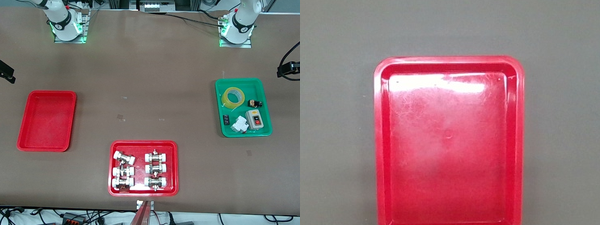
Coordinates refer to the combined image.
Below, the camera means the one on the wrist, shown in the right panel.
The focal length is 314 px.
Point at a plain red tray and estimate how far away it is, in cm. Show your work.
Location: (449, 147)
Edges: (375, 149), (522, 147)
Size in the image = sqrt((522 - 375)**2 + (149 - 147)**2) = 147 px
Real size ~ 26.2 cm
Depth = focal length * real size / size in the image = 314 * 26.2 / 147 = 56.0 cm
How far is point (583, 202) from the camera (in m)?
0.597
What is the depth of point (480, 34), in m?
0.565
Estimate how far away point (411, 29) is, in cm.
56.5
